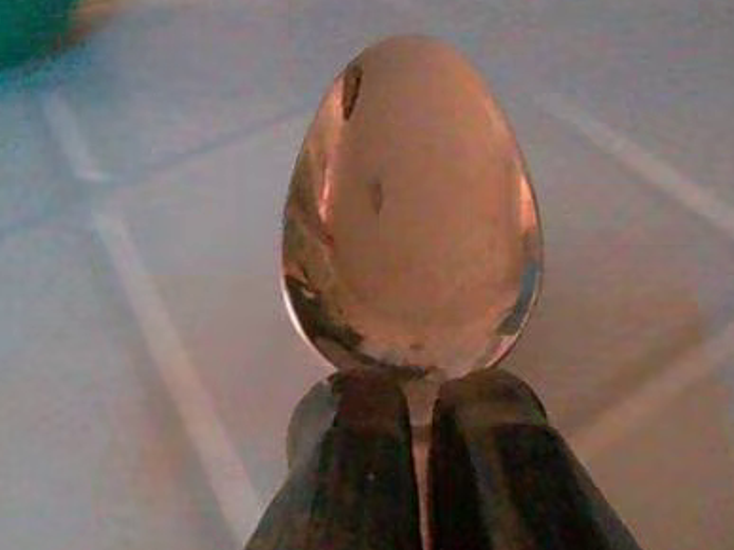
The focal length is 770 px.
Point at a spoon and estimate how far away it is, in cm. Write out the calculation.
Pixel: (414, 213)
Edges: (400, 369), (432, 40)
Span in pixels = √((432 − 400)² + (369 − 40)²) = 331 px
Physical span ≈ 5.4 cm
Distance = focal length × physical span ÷ span in pixels = 770 × 5.4 ÷ 331 = 12.6 cm
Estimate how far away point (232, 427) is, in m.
0.12
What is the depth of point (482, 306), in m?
0.12
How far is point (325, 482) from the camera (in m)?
0.07
